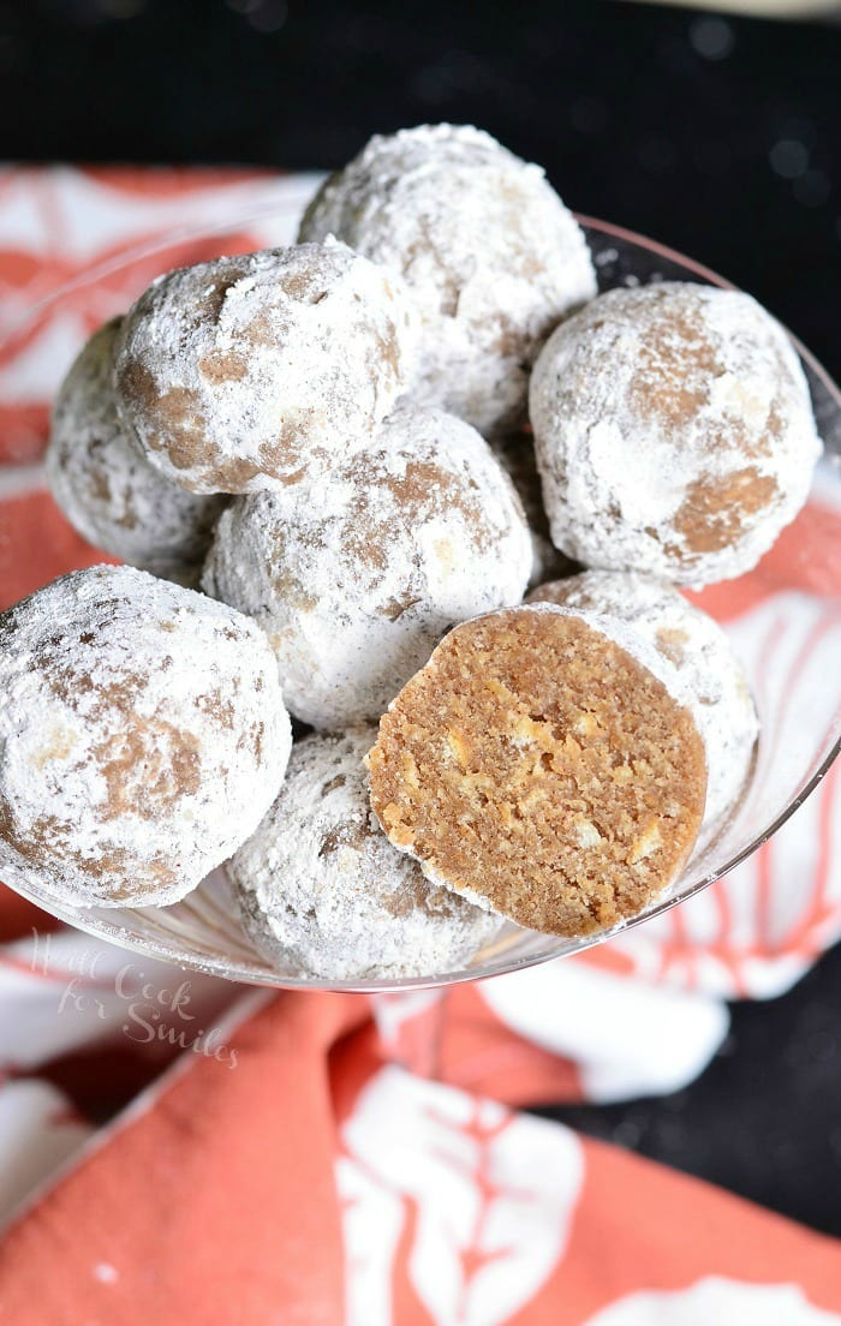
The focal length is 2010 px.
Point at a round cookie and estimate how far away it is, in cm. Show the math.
Pixel: (543, 768)
Opposite edges: (403, 691), (689, 850)
Apparent size = sqrt((689 - 403)^2 + (850 - 691)^2) = 327 px
True size: about 3.1 cm
Depth = focal length * true size / apparent size = 2010 * 3.1 / 327 = 19.1 cm
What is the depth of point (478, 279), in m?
0.211
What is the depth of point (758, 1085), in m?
0.260
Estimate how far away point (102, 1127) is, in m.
0.238
